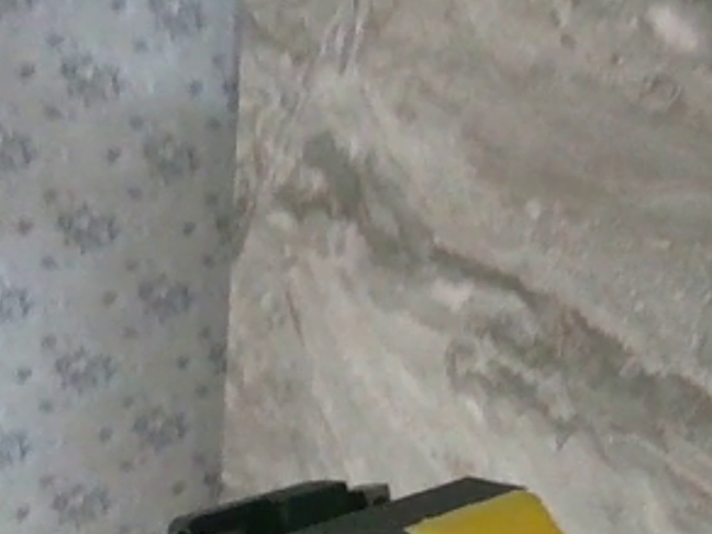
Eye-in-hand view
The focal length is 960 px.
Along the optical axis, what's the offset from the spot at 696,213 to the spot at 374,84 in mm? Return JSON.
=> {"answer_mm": 213}
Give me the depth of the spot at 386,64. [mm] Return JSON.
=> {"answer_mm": 576}
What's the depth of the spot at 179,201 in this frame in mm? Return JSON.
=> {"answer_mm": 817}
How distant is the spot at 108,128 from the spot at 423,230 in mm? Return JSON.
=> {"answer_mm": 341}
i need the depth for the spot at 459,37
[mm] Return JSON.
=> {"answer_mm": 515}
